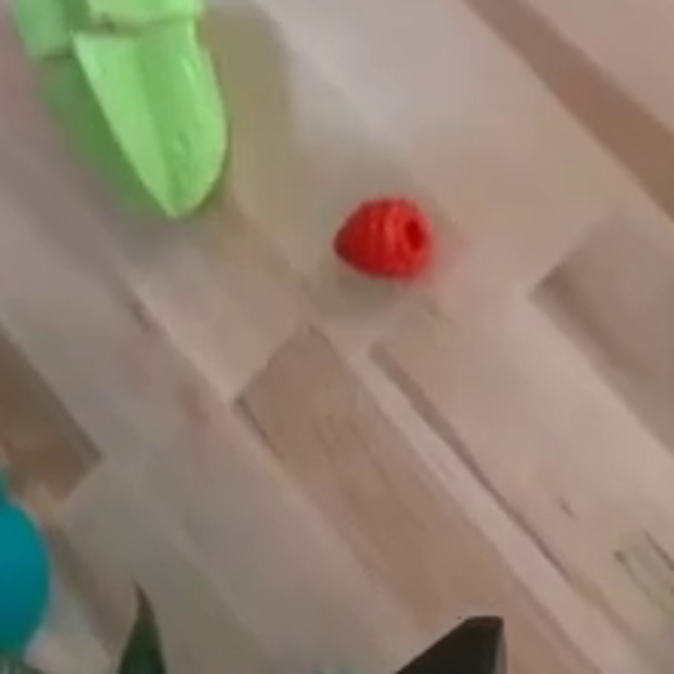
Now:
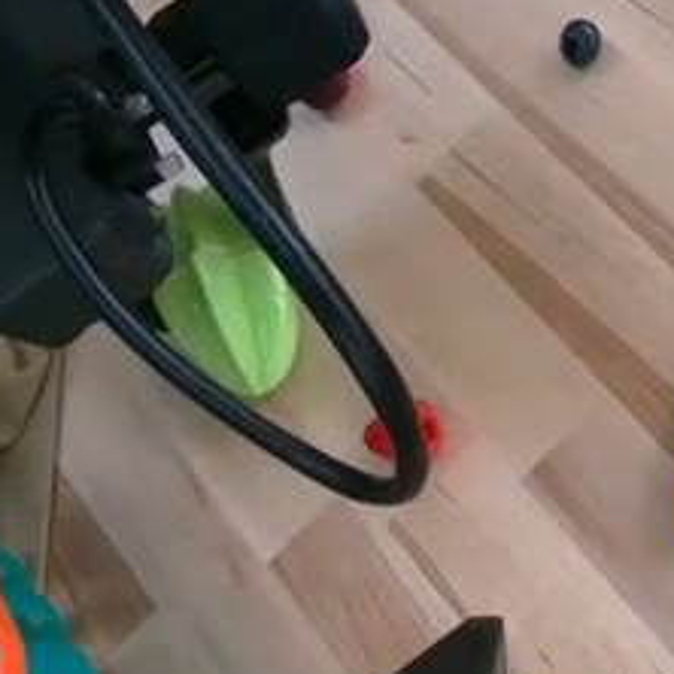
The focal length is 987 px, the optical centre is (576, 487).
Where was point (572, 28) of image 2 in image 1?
out of view
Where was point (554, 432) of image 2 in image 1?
[569, 235]
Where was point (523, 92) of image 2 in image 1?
out of view
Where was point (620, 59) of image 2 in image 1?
out of view
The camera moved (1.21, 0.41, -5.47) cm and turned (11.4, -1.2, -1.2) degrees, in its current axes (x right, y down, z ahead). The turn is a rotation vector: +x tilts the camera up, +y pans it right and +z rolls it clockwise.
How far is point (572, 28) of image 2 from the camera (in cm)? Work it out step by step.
Same point in image 1: out of view, so can't triangulate
Depth ≈ 34.7 cm
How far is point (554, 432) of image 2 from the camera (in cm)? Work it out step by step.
Same point in image 1: (569, 235)
Lens distortion: small
With the camera's turn undone = (569, 235) rotated by (-11.4, 1.2, 1.2) degrees = (593, 437)
Shift in x = 593 - 554 = 39 px
Pixels from centre = 593 - 576 = 17 px
Depth = (focal length * move right - pixels from centre * move ahead) / shift = (987 * 1.21 - 17 * (-5.47)) / 39 = (1194.27 - (-92.99)) / 39 = 1287.26 / 39 = 33.0 cm
